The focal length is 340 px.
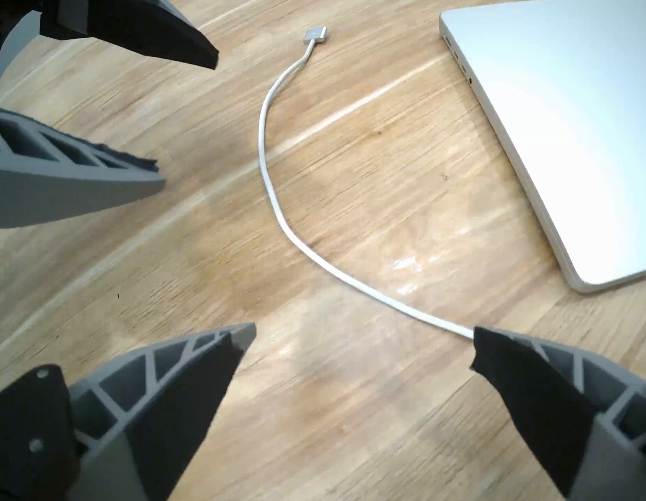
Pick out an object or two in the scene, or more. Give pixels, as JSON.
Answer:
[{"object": "charging cable", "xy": [272, 195]}]

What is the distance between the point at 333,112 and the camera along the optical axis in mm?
225

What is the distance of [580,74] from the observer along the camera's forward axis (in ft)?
0.59

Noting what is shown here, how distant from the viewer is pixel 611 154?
0.15 m

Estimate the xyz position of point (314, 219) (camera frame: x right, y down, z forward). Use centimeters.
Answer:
(-0.5, -1.8, 19.4)

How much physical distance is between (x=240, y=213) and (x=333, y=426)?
0.418ft

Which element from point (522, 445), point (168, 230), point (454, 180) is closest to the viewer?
point (522, 445)

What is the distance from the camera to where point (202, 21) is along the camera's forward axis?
0.31 meters

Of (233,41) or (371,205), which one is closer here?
(371,205)

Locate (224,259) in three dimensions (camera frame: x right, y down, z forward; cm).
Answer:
(-5.6, 0.5, 19.5)

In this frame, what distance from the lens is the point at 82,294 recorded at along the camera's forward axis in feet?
0.68

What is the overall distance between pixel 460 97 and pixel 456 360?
0.17m

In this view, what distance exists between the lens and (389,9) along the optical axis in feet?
0.87

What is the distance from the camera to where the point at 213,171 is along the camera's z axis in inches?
8.81

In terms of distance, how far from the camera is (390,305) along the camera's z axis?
16.4 centimetres

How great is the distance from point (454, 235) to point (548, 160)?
0.07 metres

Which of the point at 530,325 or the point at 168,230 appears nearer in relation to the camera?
the point at 530,325

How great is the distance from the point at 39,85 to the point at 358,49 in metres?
0.37
